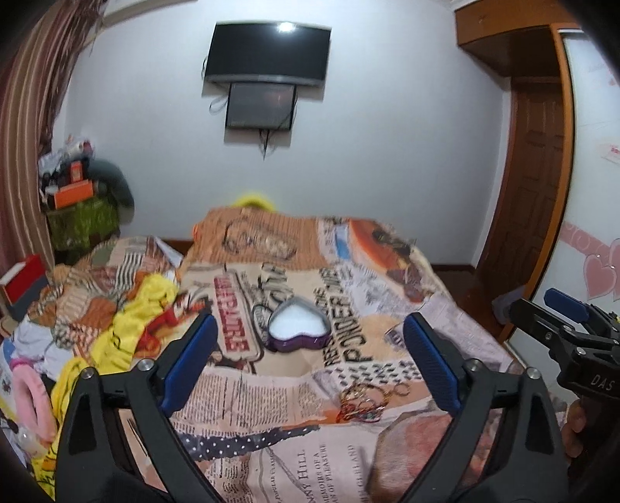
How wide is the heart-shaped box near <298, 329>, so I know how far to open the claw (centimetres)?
10.0 centimetres.
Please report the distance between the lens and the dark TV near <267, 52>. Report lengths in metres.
1.033 metres.
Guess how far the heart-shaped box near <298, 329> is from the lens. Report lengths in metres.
0.354 metres.
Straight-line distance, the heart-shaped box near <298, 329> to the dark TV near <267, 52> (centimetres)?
147.2 centimetres.
